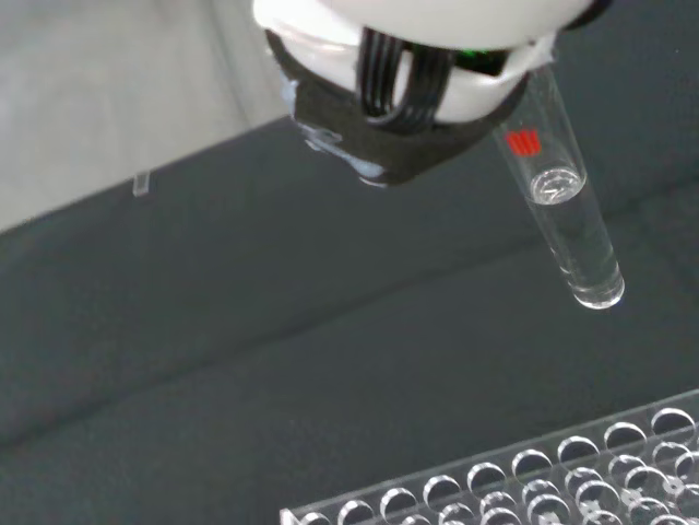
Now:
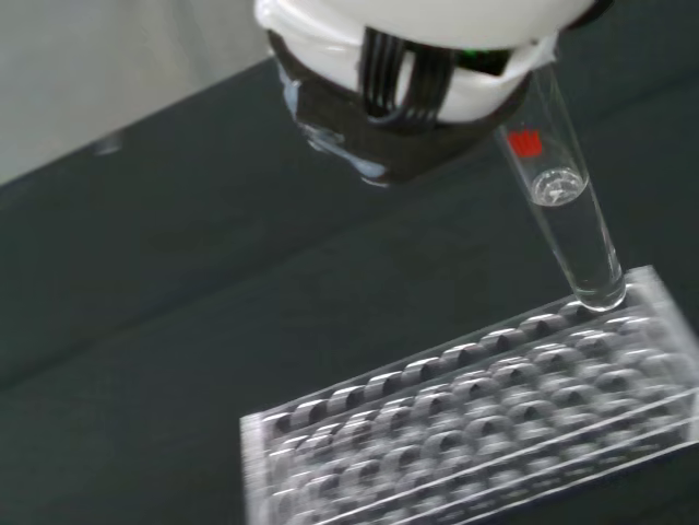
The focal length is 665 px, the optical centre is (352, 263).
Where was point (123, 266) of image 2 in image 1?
[149, 318]
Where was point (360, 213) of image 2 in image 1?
[409, 278]
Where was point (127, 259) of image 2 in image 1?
[153, 310]
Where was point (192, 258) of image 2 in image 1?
[223, 315]
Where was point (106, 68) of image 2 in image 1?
[147, 105]
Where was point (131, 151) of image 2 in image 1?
[167, 193]
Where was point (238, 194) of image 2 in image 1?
[276, 247]
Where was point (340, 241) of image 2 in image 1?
[385, 308]
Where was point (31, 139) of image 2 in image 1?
[65, 173]
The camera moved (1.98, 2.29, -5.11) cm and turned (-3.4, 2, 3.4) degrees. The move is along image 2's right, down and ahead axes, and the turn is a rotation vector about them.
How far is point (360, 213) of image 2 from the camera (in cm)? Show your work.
In image 1: (409, 278)
Lens distortion: small
With the camera's turn undone = (409, 278) rotated by (3.4, -2, -3.4) degrees = (385, 236)
Shift in x = 385 - 360 = 25 px
Pixels from centre = 385 - 352 = 33 px
Depth = (focal length * move right - pixels from centre * move ahead) / shift = (665 * 1.98 - 33 * (-5.11)) / 25 = (1316.7 - (-168.63)) / 25 = 1485.33 / 25 = 59.4 cm
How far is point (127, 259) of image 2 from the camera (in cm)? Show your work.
In image 1: (153, 310)
Lens distortion: small
With the camera's turn undone = (153, 310) rotated by (3.4, -2, -3.4) degrees = (130, 283)
Shift in y = 283 - 259 = 24 px
Pixels from centre = 283 - 263 = 20 px
Depth = (focal length * move down - pixels from centre * move ahead) / shift = (665 * 2.29 - 20 * (-5.11)) / 24 = (1522.85 - (-102.2)) / 24 = 1625.05 / 24 = 67.7 cm
